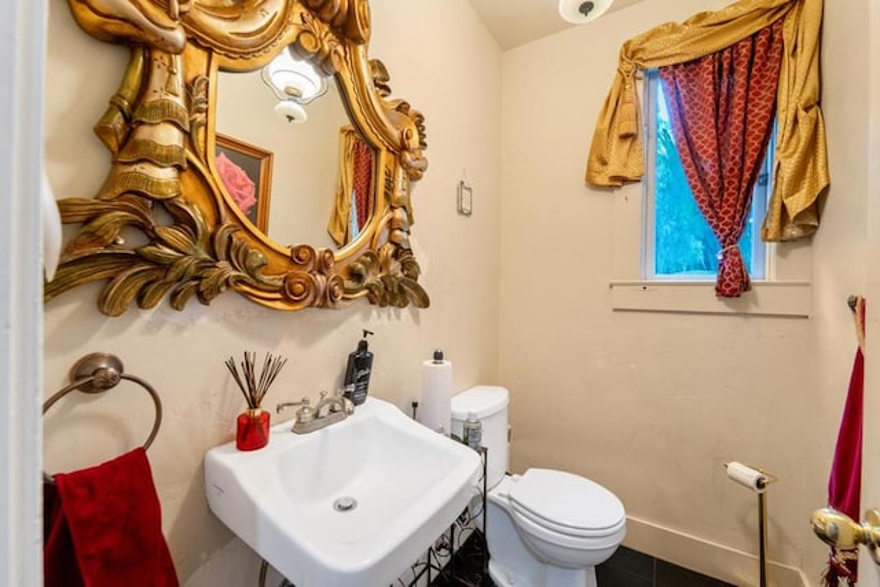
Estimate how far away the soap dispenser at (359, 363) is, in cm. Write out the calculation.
Edges: (366, 329), (352, 404)
Actual size ≈ 23.1 cm
Size in the image = √((366 - 352)² + (404 - 329)²) = 76 px
Focal length ≈ 370 px
Depth = focal length · actual size / size in the image = 370 · 23.1 / 76 = 112.5 cm
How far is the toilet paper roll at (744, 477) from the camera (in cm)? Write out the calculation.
Edges: (725, 464), (767, 485)
Actual size ≈ 16.9 cm
Size in the image = √((767 - 725)² + (485 - 464)²) = 47 px
Depth = focal length · actual size / size in the image = 370 · 16.9 / 47 = 133.0 cm
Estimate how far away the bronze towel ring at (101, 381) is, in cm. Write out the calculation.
Edges: (45, 400), (155, 439)
Actual size ≈ 20.3 cm
Size in the image = √((155 - 45)² + (439 - 400)²) = 117 px
Depth = focal length · actual size / size in the image = 370 · 20.3 / 117 = 64.2 cm
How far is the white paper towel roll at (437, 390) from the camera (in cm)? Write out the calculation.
Edges: (434, 355), (430, 428)
Actual size ≈ 26.2 cm
Size in the image = √((434 - 430)² + (428 - 355)²) = 73 px
Depth = focal length · actual size / size in the image = 370 · 26.2 / 73 = 132.8 cm
